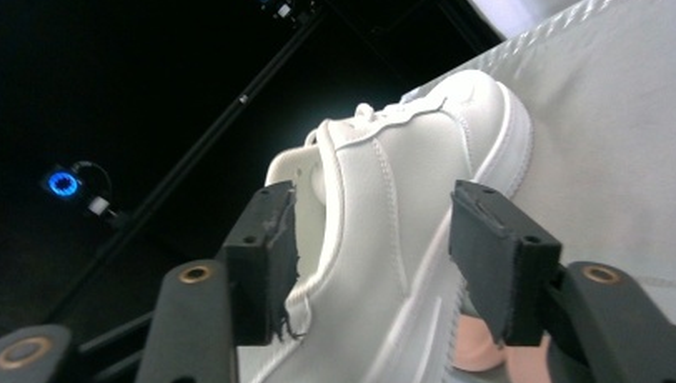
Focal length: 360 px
> Compare the point at (104, 280) with the point at (428, 55): which one is closer to the camera?
point at (104, 280)
> Compare the point at (538, 315) with the point at (208, 60): which one is closer to the camera?
point at (538, 315)
> How far from the point at (253, 27) is the point at (428, 55) (metres)? No need to be exact. Just the number.
0.64
> depth from camera for the point at (353, 92)
Answer in metres. No need to be exact. Just the number.
1.34
